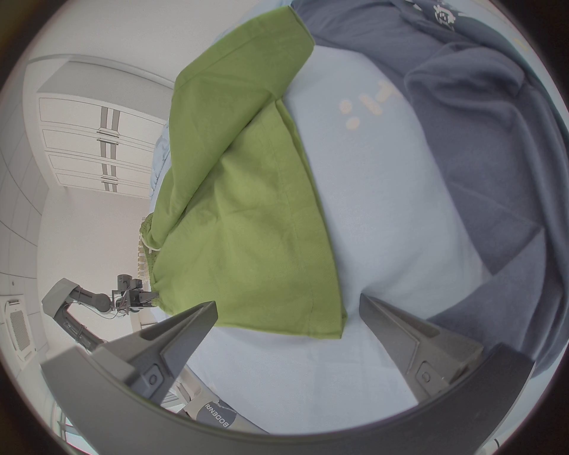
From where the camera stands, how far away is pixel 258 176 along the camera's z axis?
0.129m

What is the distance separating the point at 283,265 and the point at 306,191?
5.5cm

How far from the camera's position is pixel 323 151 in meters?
0.102

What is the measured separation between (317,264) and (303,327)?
0.048 metres

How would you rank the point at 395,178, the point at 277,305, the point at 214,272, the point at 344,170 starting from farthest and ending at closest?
the point at 214,272
the point at 277,305
the point at 344,170
the point at 395,178

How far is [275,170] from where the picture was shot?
0.400ft

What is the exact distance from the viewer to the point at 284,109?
121mm

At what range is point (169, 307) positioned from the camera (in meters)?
0.277

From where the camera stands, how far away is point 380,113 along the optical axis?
7.6 cm

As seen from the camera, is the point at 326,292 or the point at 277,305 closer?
the point at 326,292

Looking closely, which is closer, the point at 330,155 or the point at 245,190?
the point at 330,155

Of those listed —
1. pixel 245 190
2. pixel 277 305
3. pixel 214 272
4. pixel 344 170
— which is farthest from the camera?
pixel 214 272

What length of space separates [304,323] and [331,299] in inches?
1.11

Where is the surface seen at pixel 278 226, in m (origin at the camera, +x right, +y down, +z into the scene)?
(-0.004, -0.001, 0.115)

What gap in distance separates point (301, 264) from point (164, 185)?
0.244 meters

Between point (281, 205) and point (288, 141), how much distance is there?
0.055m

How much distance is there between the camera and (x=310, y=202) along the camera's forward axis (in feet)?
0.338

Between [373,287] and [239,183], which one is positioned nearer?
[373,287]

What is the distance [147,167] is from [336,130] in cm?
209.7

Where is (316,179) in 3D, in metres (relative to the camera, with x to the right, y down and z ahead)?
(0.023, -0.034, 0.105)

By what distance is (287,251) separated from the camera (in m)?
0.108

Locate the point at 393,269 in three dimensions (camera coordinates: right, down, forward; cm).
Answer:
(5.8, 2.2, 6.9)

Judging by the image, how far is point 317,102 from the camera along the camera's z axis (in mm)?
109
